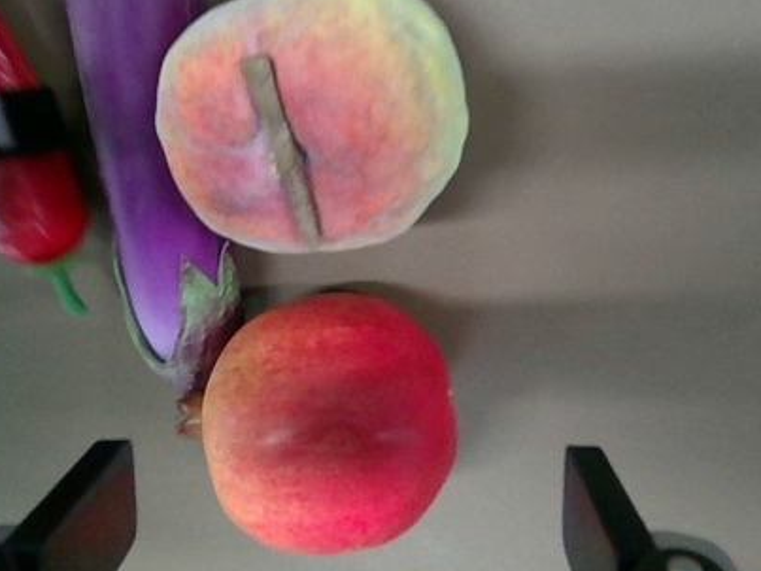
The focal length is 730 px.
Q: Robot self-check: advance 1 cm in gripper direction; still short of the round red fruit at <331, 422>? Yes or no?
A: yes
